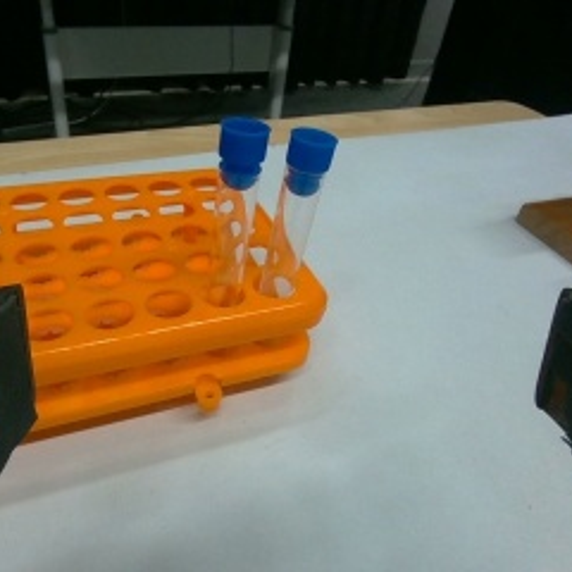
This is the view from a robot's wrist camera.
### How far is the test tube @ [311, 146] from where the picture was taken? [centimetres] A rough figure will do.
17 cm

